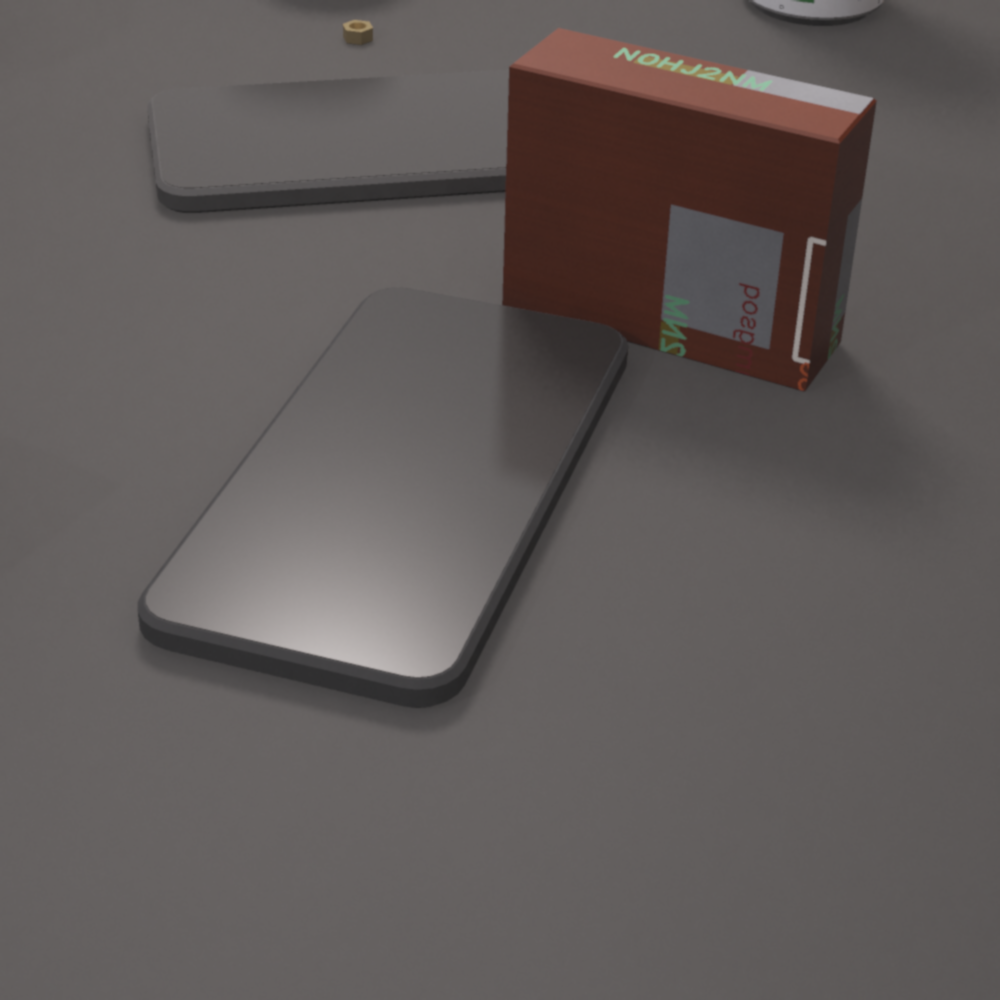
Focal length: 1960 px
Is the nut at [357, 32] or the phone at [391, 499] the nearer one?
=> phone
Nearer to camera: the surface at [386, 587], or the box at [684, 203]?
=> surface at [386, 587]
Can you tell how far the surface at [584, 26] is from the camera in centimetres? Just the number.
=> 70.9
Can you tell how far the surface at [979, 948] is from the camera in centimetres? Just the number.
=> 36.3
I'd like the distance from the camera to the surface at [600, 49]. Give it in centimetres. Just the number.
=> 51.2
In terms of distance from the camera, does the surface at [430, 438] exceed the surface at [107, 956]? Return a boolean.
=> true
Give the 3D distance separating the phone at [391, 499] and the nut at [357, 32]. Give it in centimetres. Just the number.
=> 28.3
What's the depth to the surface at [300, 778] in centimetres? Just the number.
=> 39.5
